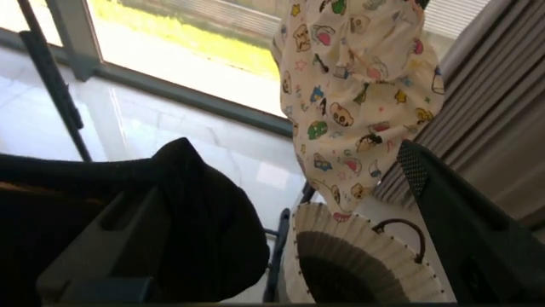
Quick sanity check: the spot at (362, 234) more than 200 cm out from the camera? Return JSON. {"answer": false}
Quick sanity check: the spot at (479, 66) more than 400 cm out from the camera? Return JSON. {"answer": false}
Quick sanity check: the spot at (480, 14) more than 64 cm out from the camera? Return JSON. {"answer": true}
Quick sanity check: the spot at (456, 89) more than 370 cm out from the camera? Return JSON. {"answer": false}
